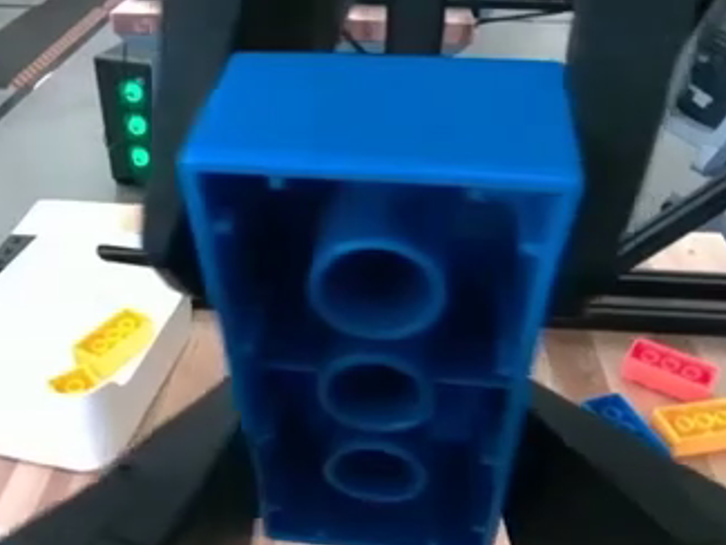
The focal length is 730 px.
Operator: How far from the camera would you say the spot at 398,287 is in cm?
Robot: 7.5 cm
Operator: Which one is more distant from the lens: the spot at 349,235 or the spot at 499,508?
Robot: the spot at 499,508
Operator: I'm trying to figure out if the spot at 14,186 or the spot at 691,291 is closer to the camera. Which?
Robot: the spot at 691,291
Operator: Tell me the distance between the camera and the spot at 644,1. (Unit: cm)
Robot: 8.3 cm
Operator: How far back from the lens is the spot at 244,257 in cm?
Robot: 7.2 cm
